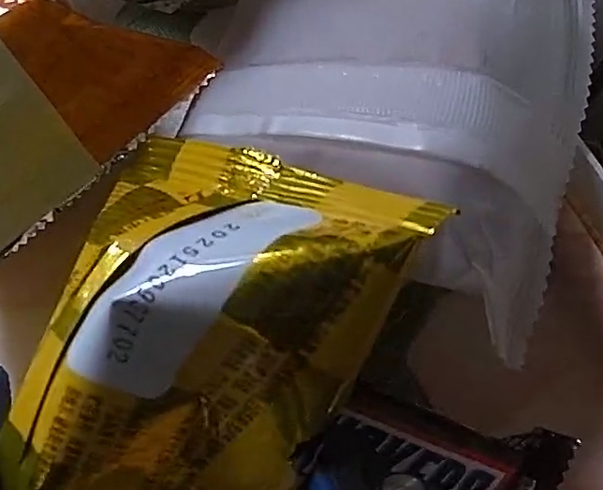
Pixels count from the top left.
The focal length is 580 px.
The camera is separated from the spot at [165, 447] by 79 millimeters.
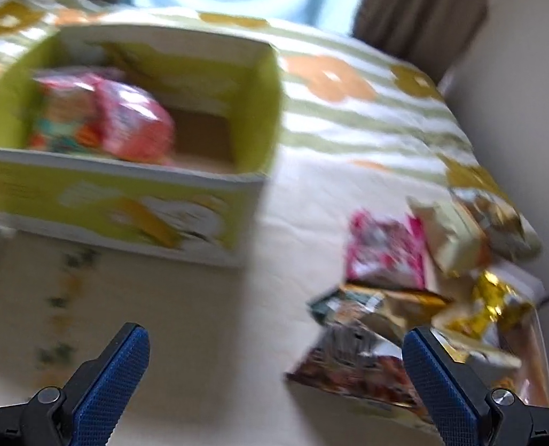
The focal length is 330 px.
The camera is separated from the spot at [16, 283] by 242 millimeters.
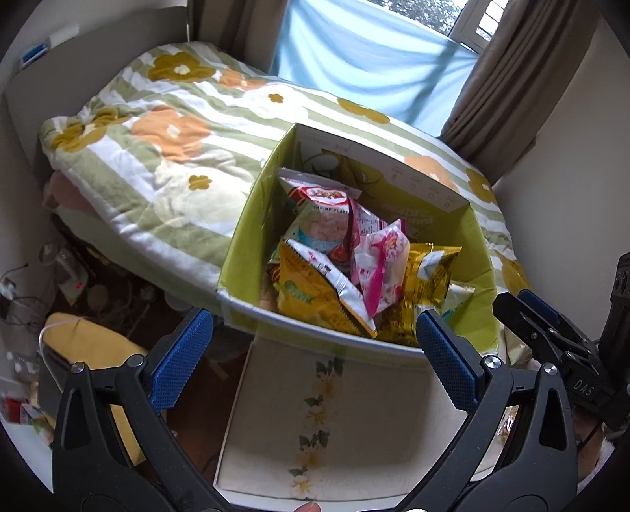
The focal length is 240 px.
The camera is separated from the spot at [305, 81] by 1236 millimeters.
